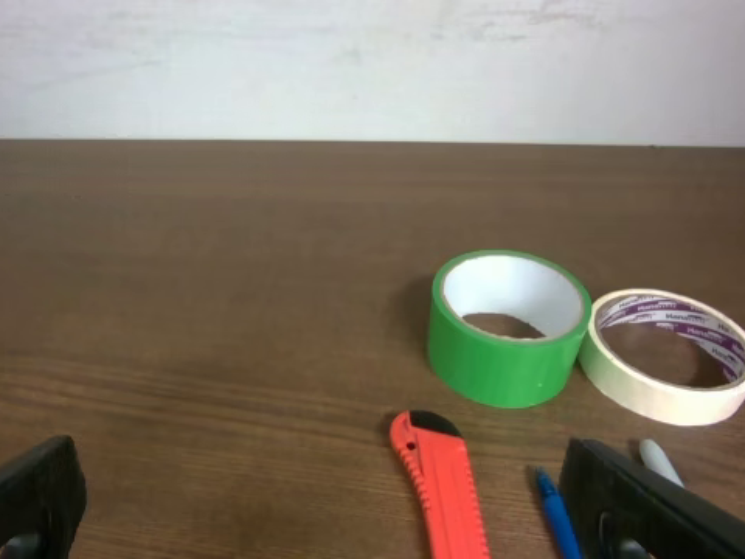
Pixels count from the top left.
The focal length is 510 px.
If a cover slid in from the right edge of the image, would the orange box cutter be hidden before or after the white tape roll located at <677, 404>?
after
If something were placed exactly halfway between the green tape roll located at <508, 371> and the white tape roll located at <677, 404>, would it appear to the right of the green tape roll located at <508, 371>?
yes
Stitching this image onto the right end of a panorama, would the green tape roll located at <508, 371> sit nearer the stitch line than the far edge?
no
